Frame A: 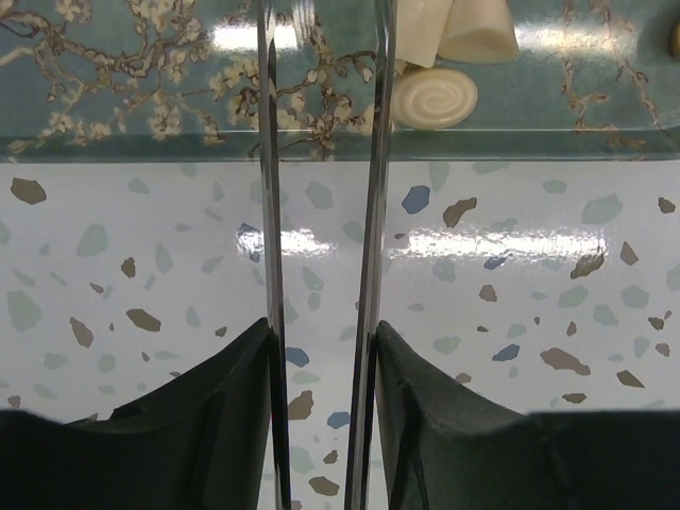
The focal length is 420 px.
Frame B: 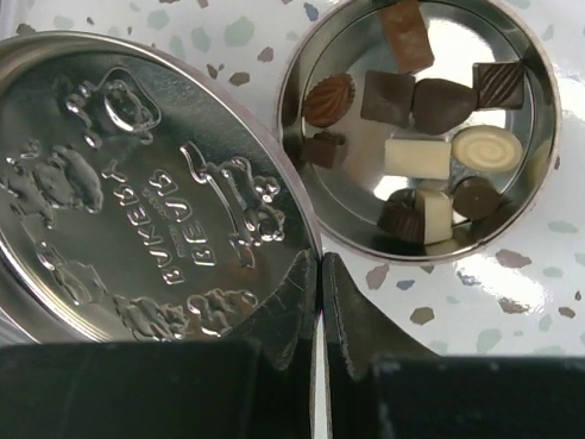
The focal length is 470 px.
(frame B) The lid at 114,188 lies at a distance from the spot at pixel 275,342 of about 10.4 centimetres.
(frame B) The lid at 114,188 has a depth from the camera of 16.0 centimetres.
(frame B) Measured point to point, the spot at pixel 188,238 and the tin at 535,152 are 17.9 centimetres apart.
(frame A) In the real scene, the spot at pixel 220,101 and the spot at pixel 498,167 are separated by 13.6 centimetres, point to point.
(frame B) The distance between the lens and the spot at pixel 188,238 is 16.2 centimetres.
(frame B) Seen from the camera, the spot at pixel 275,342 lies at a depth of 7.9 centimetres.
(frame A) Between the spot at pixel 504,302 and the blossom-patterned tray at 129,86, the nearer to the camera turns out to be the blossom-patterned tray at 129,86.
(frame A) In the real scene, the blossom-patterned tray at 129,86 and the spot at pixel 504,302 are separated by 21.6 centimetres, point to point.
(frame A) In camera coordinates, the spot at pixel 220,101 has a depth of 19.2 centimetres.
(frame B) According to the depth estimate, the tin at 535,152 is 23.1 centimetres from the camera.
